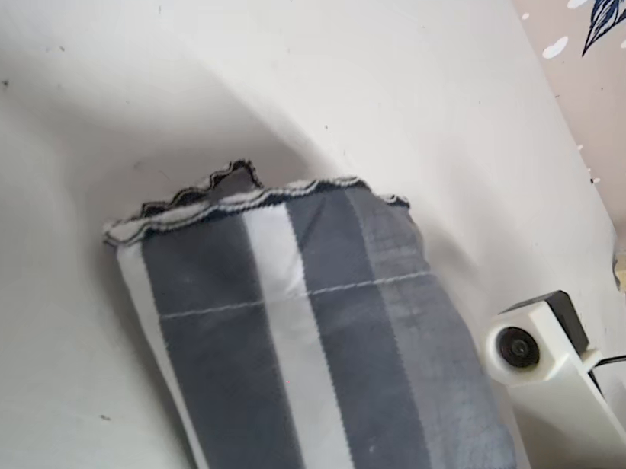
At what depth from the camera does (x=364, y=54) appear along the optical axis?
0.291 metres

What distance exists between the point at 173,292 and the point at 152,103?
0.072m

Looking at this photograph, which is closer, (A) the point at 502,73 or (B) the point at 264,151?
(B) the point at 264,151

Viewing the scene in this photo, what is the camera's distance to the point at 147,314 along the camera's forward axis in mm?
134

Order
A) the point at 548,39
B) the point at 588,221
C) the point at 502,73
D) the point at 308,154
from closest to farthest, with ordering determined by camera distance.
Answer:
1. the point at 308,154
2. the point at 502,73
3. the point at 548,39
4. the point at 588,221

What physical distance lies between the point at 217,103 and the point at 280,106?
0.124 ft

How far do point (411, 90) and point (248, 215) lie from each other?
233 mm

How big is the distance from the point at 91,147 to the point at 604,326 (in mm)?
686

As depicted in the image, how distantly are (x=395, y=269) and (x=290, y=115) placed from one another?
10.9 centimetres

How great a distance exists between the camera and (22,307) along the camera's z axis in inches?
5.09

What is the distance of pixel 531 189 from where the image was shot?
1.652ft

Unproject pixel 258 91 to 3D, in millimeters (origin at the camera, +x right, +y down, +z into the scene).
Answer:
(-23, -56, 216)

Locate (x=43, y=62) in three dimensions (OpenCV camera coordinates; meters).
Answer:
(-0.077, -0.046, 0.145)

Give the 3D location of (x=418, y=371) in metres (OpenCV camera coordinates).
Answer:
(0.029, 0.037, 0.145)

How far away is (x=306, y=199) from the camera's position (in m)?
0.133

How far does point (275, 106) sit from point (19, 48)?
10.5cm

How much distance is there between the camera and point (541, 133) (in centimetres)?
55.6

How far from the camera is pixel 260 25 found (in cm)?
22.3

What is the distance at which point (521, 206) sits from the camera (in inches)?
18.53

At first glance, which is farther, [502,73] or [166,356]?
[502,73]

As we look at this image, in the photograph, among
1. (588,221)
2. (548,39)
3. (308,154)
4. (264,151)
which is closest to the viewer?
(264,151)

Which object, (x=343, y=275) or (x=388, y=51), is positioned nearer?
(x=343, y=275)

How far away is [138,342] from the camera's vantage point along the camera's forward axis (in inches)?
6.07
